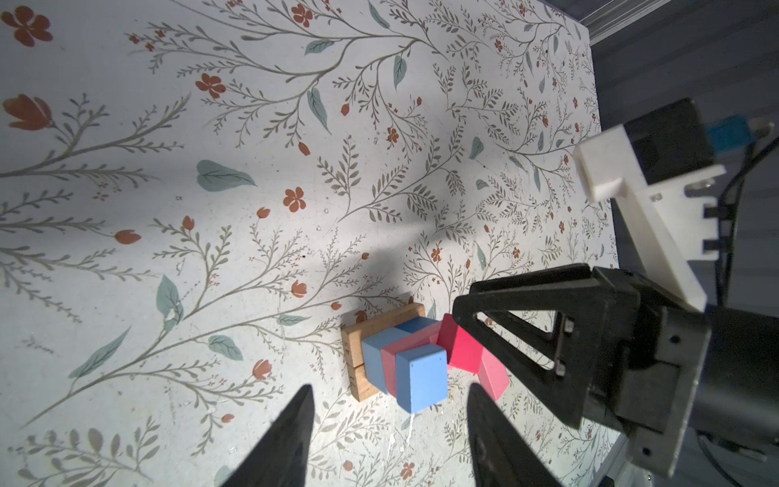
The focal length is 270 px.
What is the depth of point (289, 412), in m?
0.079
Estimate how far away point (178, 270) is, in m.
0.160
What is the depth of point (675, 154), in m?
0.124
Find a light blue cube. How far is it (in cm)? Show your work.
Position in the image: (420, 364)
Endpoints: (396, 379), (447, 377)
Apparent size = √((447 − 396)² + (379 − 377)²) = 51 px
Real size ≈ 3.3 cm
Depth = focal length × real size ÷ apparent size = 270 × 3.3 ÷ 51 = 17.5 cm
